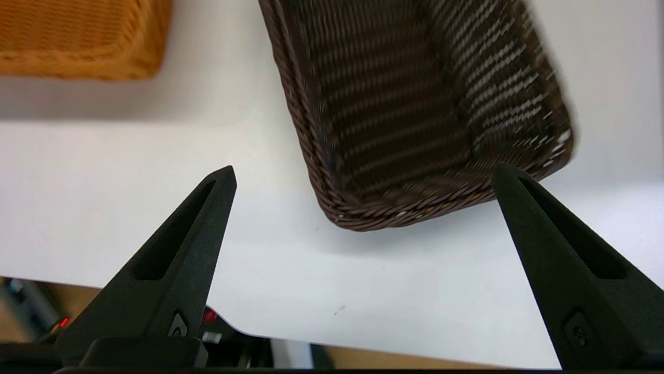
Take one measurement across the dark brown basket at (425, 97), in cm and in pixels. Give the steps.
Actual size ≈ 20.3 cm
Opposite edges: (294, 123), (543, 54)
Size in the image = √((543 − 294)² + (123 − 54)²) = 258 px
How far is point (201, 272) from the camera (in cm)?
9.5
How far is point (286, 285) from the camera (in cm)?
32.9
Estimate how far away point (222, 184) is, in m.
0.113
